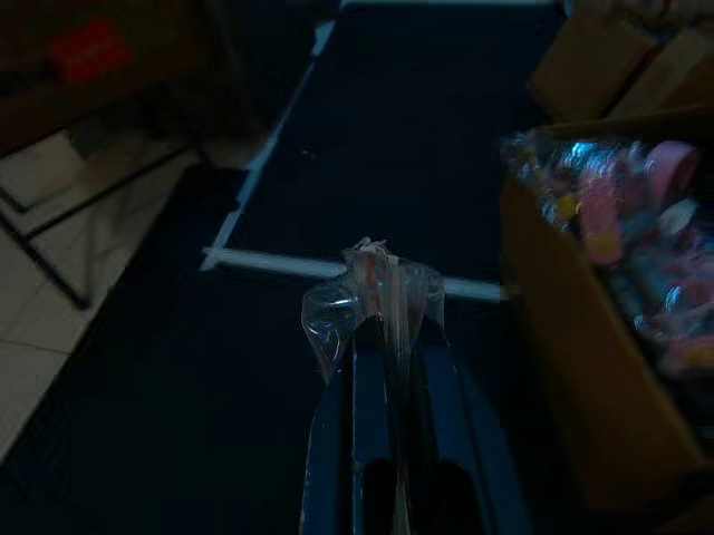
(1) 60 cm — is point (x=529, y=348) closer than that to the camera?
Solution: No
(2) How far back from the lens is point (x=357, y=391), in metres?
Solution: 0.08 m
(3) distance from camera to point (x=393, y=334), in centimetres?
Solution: 10 cm
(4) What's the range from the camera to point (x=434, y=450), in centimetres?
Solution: 7 cm
